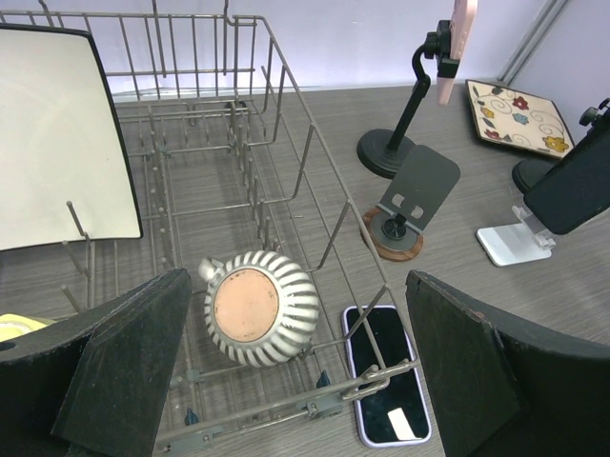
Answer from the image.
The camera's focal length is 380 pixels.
Q1. How far to the left or right of where the gripper is pointing is the pink-cased phone at (462, 29)?
1. right: 7.2 in 2. left: 7.2 in
A1. 1.

Q2. which way to nudge the arm for the black phone at (393, 418), left or right
1. right 2. left
A2. 1.

Q3. How far ahead along the tool axis is the black phone at (393, 418) from the TCP?
1. 0.5 in 2. 1.0 in
A3. 1.

Q4. What's the approach-axis offset to the pink-cased phone at (462, 29) from the fingertips?
1. 6.9 in 2. 14.2 in 3. 29.4 in 4. 60.9 in
A4. 2.

